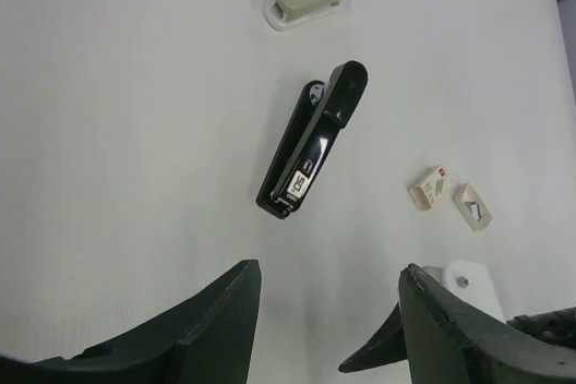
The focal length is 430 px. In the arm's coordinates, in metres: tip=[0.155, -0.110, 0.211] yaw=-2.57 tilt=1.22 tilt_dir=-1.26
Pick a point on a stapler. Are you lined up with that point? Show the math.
Stapler: at (312, 152)
Spot straight below the gripper: (169, 306)
Error right in the picture ≈ 0.092 m
Error up in the picture ≈ 0.129 m
Picture right, in the arm's axes = (cos(yaw), sin(yaw)) = (cos(-2.57), sin(-2.57)) = (-0.841, -0.541)
Picture up, in the arm's axes = (-sin(yaw), cos(yaw)) = (0.541, -0.841)
Move = error right * picture right + error up * picture up = 0.092 * (-0.841, -0.541) + 0.129 * (0.541, -0.841) = (-0.008, -0.158) m
New position = tip + move = (0.155, -0.110) + (-0.008, -0.158) = (0.147, -0.268) m
Distance to move = sqrt((-0.008)^2 + (-0.158)^2) = 0.158 m
Lined up (within 0.02 m)? 0.158 >= 0.02, so no
